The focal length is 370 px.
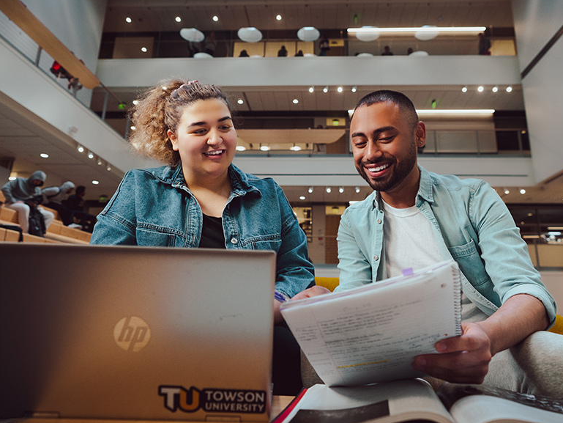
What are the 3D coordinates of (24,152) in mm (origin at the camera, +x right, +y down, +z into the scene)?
(-5784, -1335, 8626)

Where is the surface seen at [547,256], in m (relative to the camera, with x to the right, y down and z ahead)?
(6.38, 1.09, 8.58)

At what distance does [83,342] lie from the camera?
0.54 metres

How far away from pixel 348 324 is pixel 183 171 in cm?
103

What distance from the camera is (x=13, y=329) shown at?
1.76ft

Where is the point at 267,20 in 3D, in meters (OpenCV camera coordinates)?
(-0.43, -6.17, 12.10)

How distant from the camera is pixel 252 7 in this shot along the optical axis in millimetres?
11642

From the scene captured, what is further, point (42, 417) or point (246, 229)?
point (246, 229)

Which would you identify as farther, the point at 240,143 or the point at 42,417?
the point at 240,143

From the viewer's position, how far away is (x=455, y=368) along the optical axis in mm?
630

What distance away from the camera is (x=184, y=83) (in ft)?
4.92

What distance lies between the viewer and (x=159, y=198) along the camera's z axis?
4.30 ft

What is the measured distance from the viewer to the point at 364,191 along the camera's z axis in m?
10.5

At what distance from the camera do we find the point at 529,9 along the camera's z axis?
9052mm

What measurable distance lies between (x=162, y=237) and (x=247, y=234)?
281 millimetres

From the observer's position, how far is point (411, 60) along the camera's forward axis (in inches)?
387

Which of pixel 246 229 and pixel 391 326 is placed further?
pixel 246 229

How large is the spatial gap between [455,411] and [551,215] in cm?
1335

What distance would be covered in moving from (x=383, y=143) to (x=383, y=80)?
9419mm

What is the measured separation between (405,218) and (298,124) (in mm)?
9781

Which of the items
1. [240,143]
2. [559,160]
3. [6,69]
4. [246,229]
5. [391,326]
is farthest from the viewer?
[240,143]

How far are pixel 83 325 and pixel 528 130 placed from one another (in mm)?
10887

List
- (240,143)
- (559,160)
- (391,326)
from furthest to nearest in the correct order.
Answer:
(240,143)
(559,160)
(391,326)
